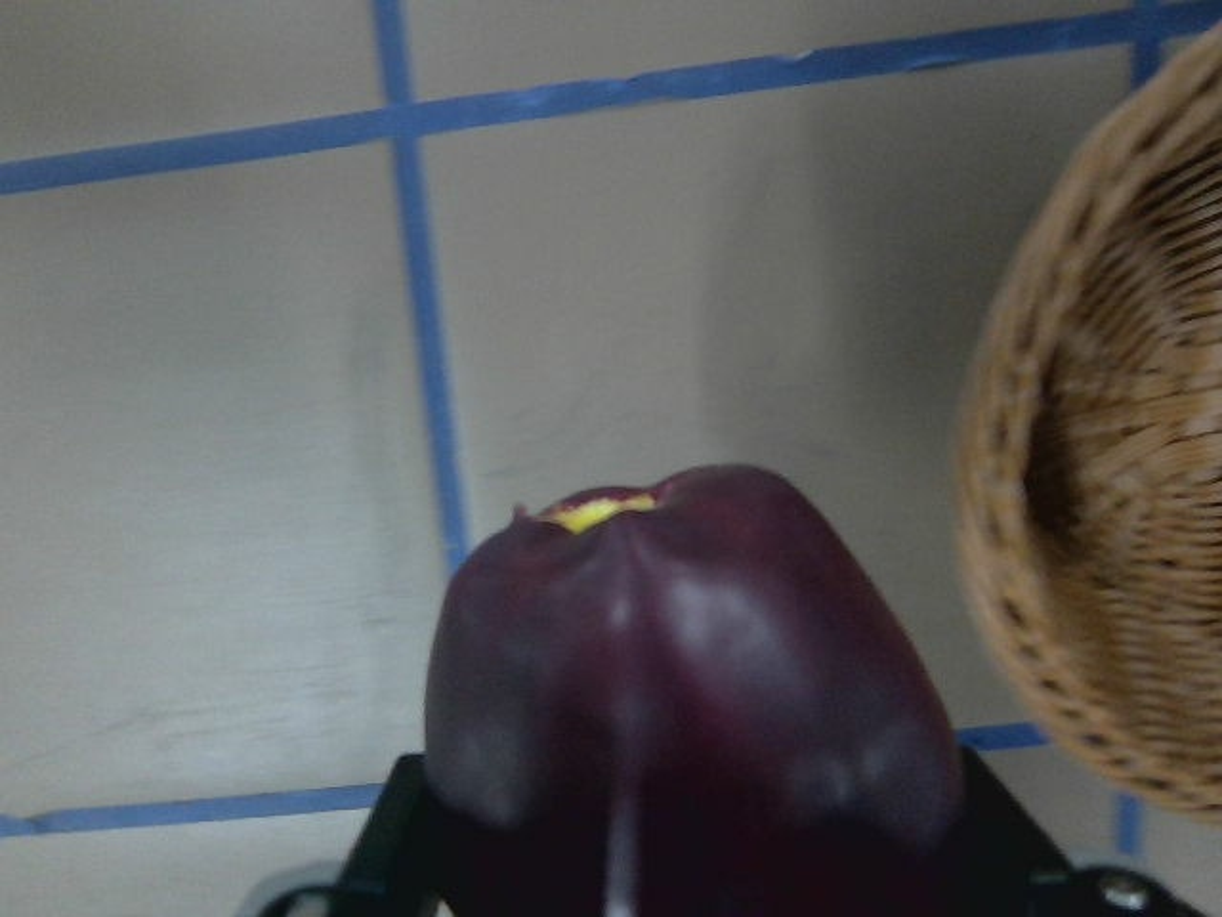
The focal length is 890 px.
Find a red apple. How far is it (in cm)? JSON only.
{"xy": [684, 717], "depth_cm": 13.0}
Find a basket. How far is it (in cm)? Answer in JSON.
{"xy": [1089, 459], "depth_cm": 28.8}
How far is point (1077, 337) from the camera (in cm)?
28.0
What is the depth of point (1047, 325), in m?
0.221
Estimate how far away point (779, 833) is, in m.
0.128
